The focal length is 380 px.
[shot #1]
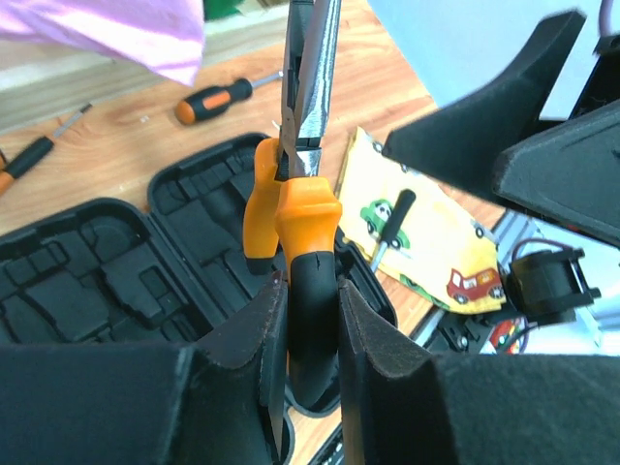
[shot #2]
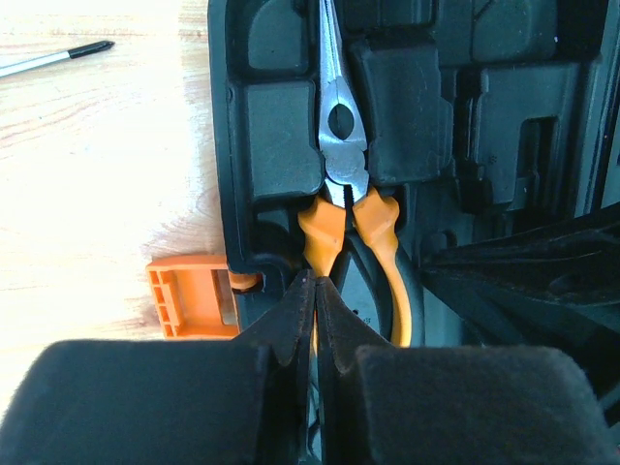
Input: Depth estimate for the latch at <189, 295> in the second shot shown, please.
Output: 16.6cm
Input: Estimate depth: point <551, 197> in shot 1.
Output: 10.4cm
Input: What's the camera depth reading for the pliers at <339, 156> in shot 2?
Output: 14.0cm
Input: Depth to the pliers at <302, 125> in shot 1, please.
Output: 11.7cm
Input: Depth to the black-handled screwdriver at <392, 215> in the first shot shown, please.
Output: 49.7cm
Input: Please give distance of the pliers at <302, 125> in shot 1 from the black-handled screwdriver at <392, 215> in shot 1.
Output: 39.4cm
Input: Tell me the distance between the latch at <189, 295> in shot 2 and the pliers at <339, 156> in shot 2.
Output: 8.9cm
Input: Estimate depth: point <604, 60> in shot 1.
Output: 17.1cm
